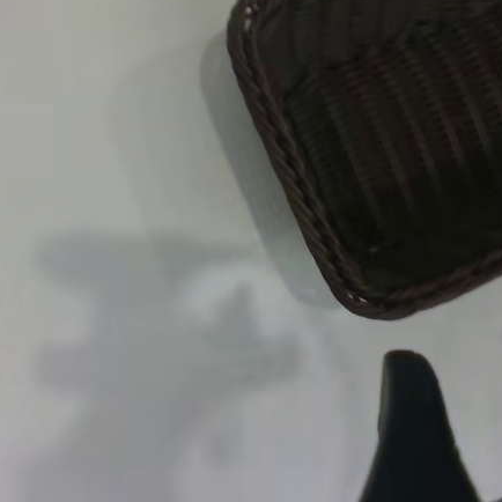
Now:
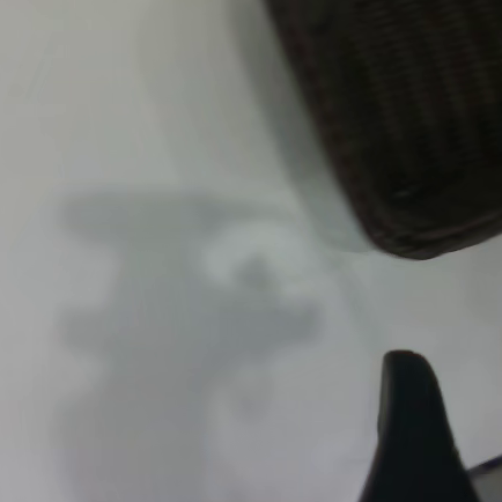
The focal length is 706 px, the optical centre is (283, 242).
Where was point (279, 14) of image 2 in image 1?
[247, 80]
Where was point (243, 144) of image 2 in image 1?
[215, 202]
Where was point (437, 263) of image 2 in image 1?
[411, 317]
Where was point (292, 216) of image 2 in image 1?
[265, 273]
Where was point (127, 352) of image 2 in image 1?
[99, 415]
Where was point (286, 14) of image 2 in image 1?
[254, 80]
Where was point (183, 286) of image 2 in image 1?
[155, 346]
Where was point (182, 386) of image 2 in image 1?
[154, 449]
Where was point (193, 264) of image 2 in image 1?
[166, 323]
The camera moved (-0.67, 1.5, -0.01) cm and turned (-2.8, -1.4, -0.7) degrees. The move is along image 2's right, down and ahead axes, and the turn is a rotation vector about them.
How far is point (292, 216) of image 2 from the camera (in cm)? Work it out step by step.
Match in image 1: (265, 273)
Lens distortion: small
With the camera's turn undone = (265, 273) rotated by (2.8, 1.4, 0.7) degrees = (282, 238)
Shift in y = 238 - 216 = 22 px
Pixels from centre = 238 - 242 = -4 px
Depth = (focal length × move down - pixels from centre × move ahead) / shift = (706 × 1.5 - (-4) × (-0.01)) / 22 = (1059 - 0.04) / 22 = 1058.96 / 22 = 48.1 cm
